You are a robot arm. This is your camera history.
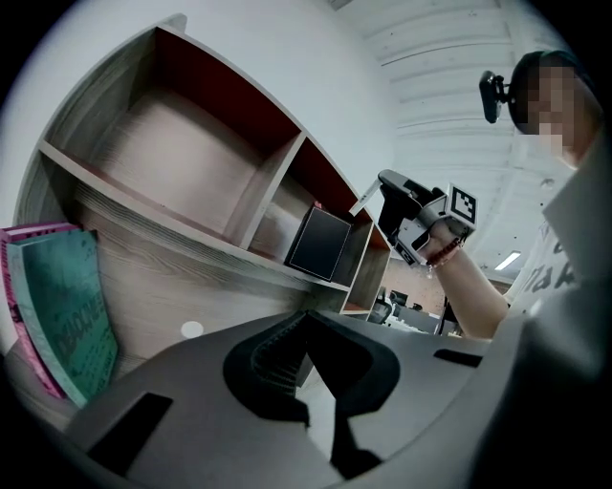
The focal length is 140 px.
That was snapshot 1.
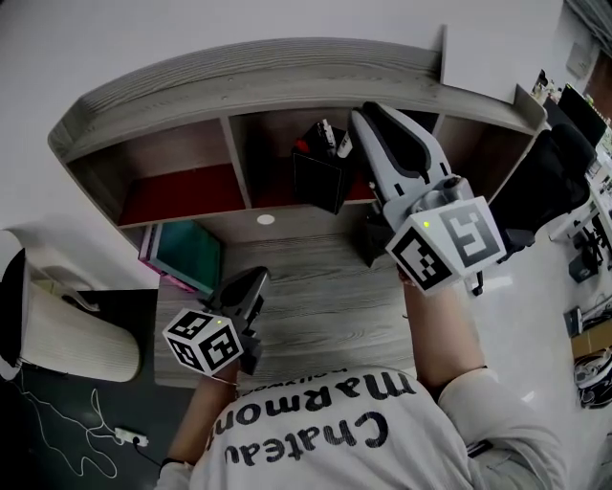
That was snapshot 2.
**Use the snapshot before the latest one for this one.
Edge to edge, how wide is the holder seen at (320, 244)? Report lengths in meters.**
0.090

